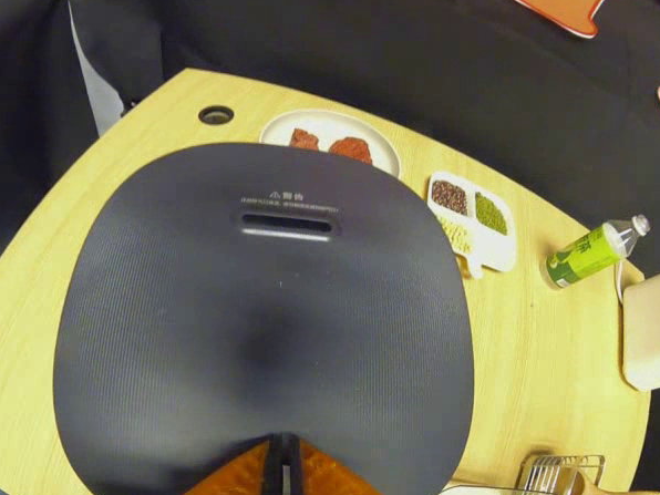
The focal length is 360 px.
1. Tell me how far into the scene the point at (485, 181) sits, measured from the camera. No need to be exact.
22 inches.
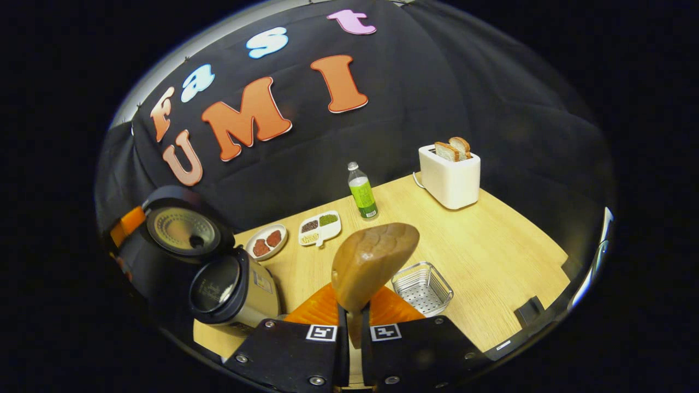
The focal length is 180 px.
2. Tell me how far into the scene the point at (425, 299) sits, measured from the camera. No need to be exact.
10 inches.
